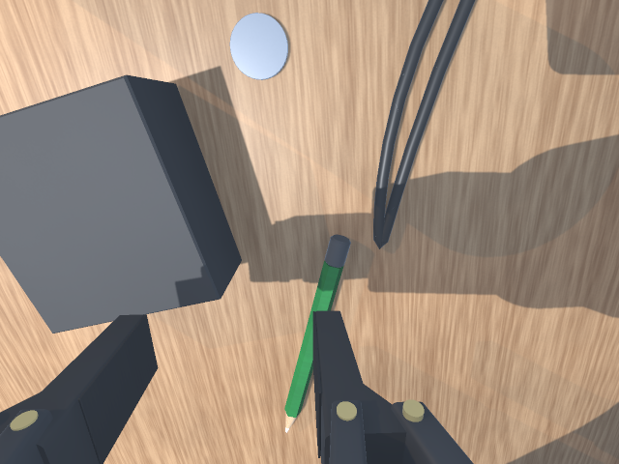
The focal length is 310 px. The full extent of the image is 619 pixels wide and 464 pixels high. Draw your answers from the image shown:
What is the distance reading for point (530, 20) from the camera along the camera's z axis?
122mm

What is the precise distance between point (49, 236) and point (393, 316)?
164mm

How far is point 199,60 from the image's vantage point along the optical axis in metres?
0.132

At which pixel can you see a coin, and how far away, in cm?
[258, 45], 12.7 cm

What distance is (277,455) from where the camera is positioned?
22.1 cm

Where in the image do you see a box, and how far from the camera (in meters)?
[110,206], 0.117 meters

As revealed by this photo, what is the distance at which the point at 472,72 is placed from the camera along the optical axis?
0.129m

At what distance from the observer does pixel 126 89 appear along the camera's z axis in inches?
4.00

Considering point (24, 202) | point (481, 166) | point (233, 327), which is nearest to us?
point (24, 202)

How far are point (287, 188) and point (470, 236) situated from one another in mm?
93

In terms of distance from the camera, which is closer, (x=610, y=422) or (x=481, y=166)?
(x=481, y=166)

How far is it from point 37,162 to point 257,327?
0.125 m

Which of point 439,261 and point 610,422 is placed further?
point 610,422

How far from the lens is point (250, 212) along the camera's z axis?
155mm

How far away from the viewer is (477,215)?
15.1 centimetres

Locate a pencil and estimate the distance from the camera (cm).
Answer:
(318, 304), 16.2 cm

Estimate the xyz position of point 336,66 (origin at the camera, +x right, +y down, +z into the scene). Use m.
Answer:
(0.011, -0.069, 0.130)

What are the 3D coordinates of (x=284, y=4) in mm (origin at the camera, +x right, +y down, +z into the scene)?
(-10, -90, 123)

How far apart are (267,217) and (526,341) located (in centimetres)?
16.1

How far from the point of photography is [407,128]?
138 millimetres
